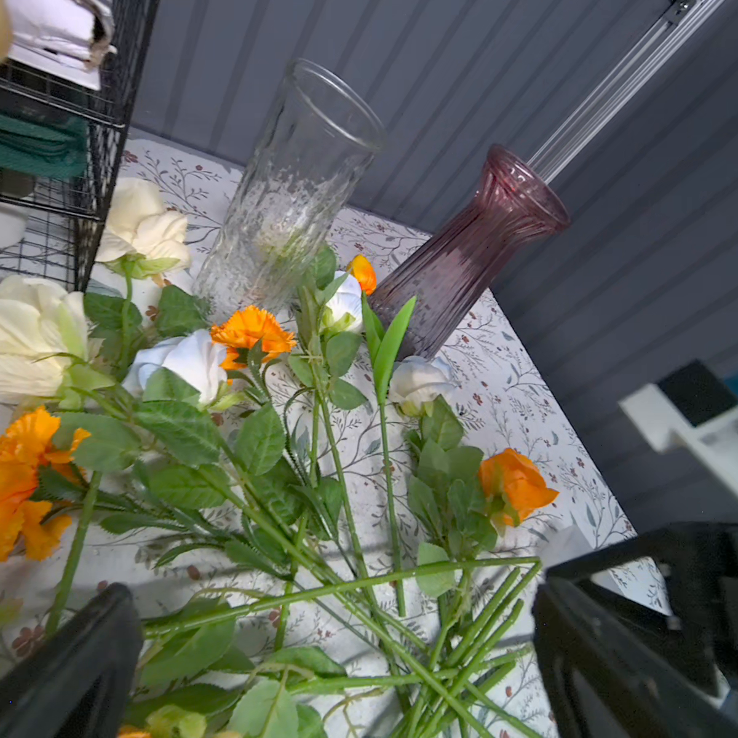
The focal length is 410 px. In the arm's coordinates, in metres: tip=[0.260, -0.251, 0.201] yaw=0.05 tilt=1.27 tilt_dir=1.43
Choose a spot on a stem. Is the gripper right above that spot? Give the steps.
Stem: pixel (96, 478)
Spot straight below the gripper: (154, 696)
Offset right in the image ≈ -0.059 m
Offset up in the image ≈ 0.087 m
Image right, in the arm's axes = (cos(yaw), sin(yaw)) = (cos(0.05), sin(0.05)) = (0.999, 0.050)
Image up, in the arm's axes = (-sin(yaw), cos(yaw)) = (-0.050, 0.999)
Move = offset right × image right + offset up × image up = -0.059 × (0.999, 0.050) + 0.087 × (-0.050, 0.999) = (-0.063, 0.084) m
New position = tip + move = (0.260, -0.251) + (-0.063, 0.084) = (0.197, -0.167) m
Distance to move = √((-0.063)² + 0.084²) = 0.105 m
Lined up (within 0.02 m)? 0.105 ≥ 0.02, so no
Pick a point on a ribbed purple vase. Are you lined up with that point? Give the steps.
Ribbed purple vase: pixel (515, 211)
Spot straight below the gripper: (154, 696)
Offset right in the image ≈ 0.167 m
Offset up in the image ≈ 0.299 m
Image right, in the arm's axes = (cos(yaw), sin(yaw)) = (cos(0.05), sin(0.05)) = (0.999, 0.050)
Image up, in the arm's axes = (-sin(yaw), cos(yaw)) = (-0.050, 0.999)
Move = offset right × image right + offset up × image up = 0.167 × (0.999, 0.050) + 0.299 × (-0.050, 0.999) = (0.152, 0.307) m
New position = tip + move = (0.260, -0.251) + (0.152, 0.307) = (0.412, 0.056) m
Distance to move = √(0.152² + 0.307²) = 0.343 m
Lined up (within 0.02 m)? 0.343 ≥ 0.02, so no
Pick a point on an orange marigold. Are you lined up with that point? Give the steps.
Orange marigold: pixel (253, 326)
Spot straight below the gripper: (154, 696)
Offset right in the image ≈ 0.007 m
Offset up in the image ≈ 0.223 m
Image right, in the arm's axes = (cos(yaw), sin(yaw)) = (cos(0.05), sin(0.05)) = (0.999, 0.050)
Image up, in the arm's axes = (-sin(yaw), cos(yaw)) = (-0.050, 0.999)
Move = offset right × image right + offset up × image up = 0.007 × (0.999, 0.050) + 0.223 × (-0.050, 0.999) = (-0.004, 0.223) m
New position = tip + move = (0.260, -0.251) + (-0.004, 0.223) = (0.256, -0.028) m
Distance to move = √((-0.004)² + 0.223²) = 0.223 m
Lined up (within 0.02 m)? 0.223 ≥ 0.02, so no
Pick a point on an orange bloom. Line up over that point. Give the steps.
Orange bloom: pixel (511, 478)
Spot straight below the gripper: (154, 696)
Offset right in the image ≈ 0.275 m
Offset up in the image ≈ 0.167 m
Image right, in the arm's axes = (cos(yaw), sin(yaw)) = (cos(0.05), sin(0.05)) = (0.999, 0.050)
Image up, in the arm's axes = (-sin(yaw), cos(yaw)) = (-0.050, 0.999)
Move = offset right × image right + offset up × image up = 0.275 × (0.999, 0.050) + 0.167 × (-0.050, 0.999) = (0.266, 0.181) m
New position = tip + move = (0.260, -0.251) + (0.266, 0.181) = (0.526, -0.070) m
Distance to move = √(0.266² + 0.181²) = 0.322 m
Lined up before the move (within 0.02 m)? 0.322 ≥ 0.02, so no
